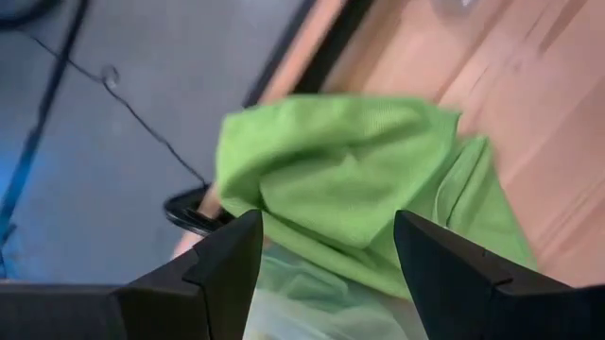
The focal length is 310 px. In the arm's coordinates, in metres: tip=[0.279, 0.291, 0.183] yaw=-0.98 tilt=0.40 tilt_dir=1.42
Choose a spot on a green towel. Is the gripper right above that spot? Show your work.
Green towel: pixel (333, 161)
Where the gripper would land: (374, 179)
Offset right in the picture ≈ -0.036 m
Offset up in the picture ≈ 0.017 m
Picture right, in the arm's axes = (cos(yaw), sin(yaw)) = (cos(-0.98), sin(-0.98)) = (0.557, -0.830)
Picture up, in the arm's axes = (-sin(yaw), cos(yaw)) = (0.830, 0.557)
Move = offset right × picture right + offset up × picture up = -0.036 × (0.557, -0.830) + 0.017 × (0.830, 0.557) = (-0.006, 0.039) m
New position = tip + move = (0.279, 0.291) + (-0.006, 0.039) = (0.273, 0.330) m
Distance to move = √((-0.006)² + 0.039²) = 0.039 m
Lined up (within 0.02 m)? 0.039 ≥ 0.02, so no
